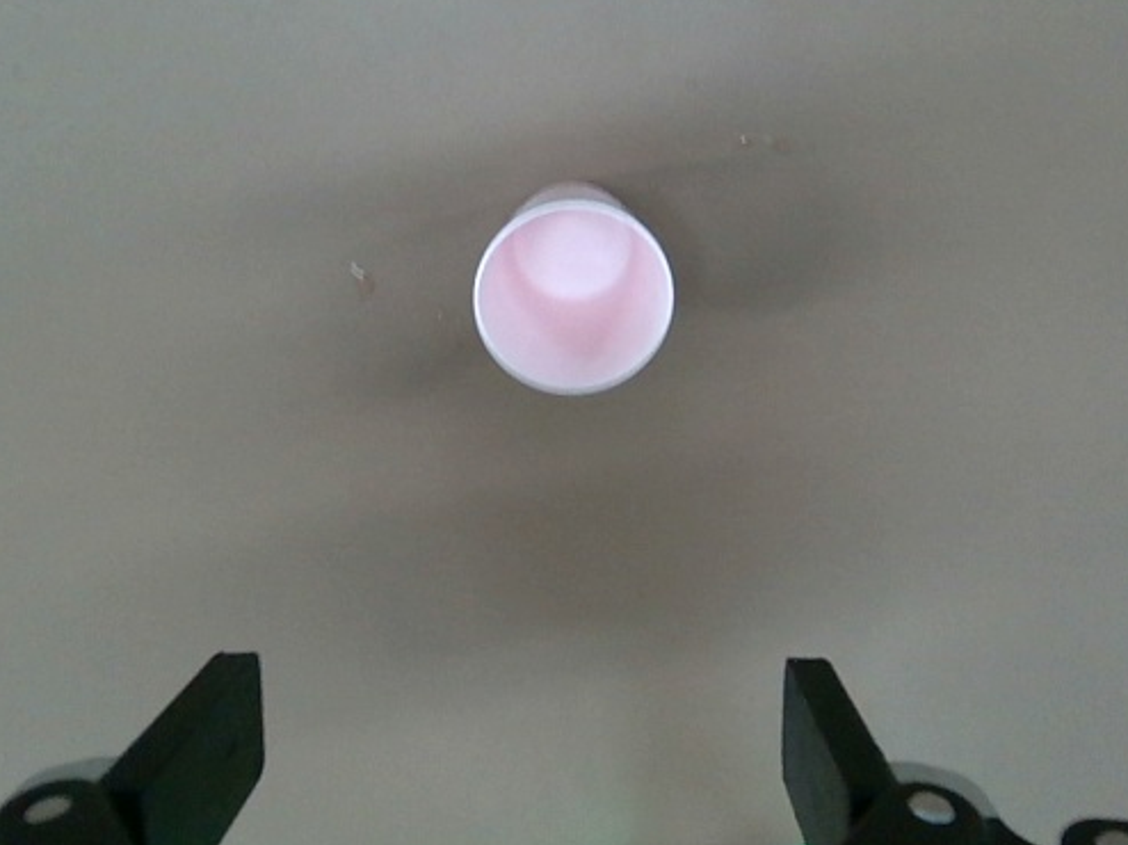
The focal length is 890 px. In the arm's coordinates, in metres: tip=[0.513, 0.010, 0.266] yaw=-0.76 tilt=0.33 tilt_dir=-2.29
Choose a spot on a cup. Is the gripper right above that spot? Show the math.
Cup: at (569, 293)
Where the gripper would land: (549, 247)
Offset right in the picture ≈ 0.009 m
Offset up in the picture ≈ -0.022 m
Picture right, in the arm's axes = (cos(yaw), sin(yaw)) = (cos(-0.76), sin(-0.76)) = (0.725, -0.689)
Picture up, in the arm's axes = (-sin(yaw), cos(yaw)) = (0.689, 0.725)
Move = offset right × picture right + offset up × picture up = 0.009 × (0.725, -0.689) + (-0.022) × (0.689, 0.725) = (-0.009, -0.022) m
New position = tip + move = (0.513, 0.010) + (-0.009, -0.022) = (0.504, -0.012) m
Length of the move = √((-0.009)² + (-0.022)²) = 0.024 m
Lined up (within 0.02 m)? 0.024 ≥ 0.02, so no
